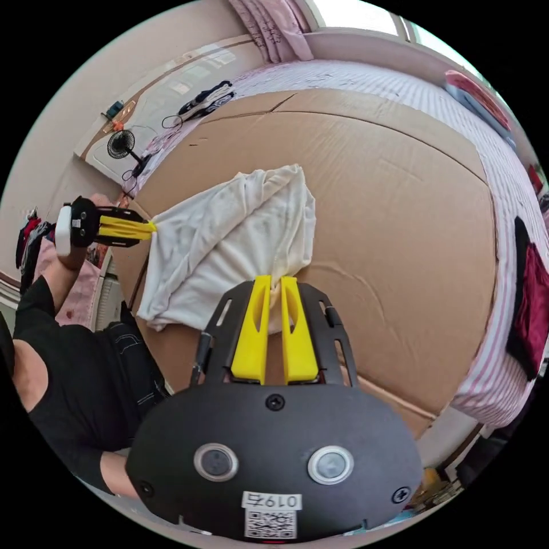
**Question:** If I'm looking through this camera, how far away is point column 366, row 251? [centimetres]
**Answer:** 23 centimetres.

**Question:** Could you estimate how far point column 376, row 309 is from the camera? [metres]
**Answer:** 0.21 metres.

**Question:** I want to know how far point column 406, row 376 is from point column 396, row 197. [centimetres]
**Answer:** 31 centimetres.

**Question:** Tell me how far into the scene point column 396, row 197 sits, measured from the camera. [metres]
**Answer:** 0.23 metres.

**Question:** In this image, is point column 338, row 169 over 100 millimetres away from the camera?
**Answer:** Yes.

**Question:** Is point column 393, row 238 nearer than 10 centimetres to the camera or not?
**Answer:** No.

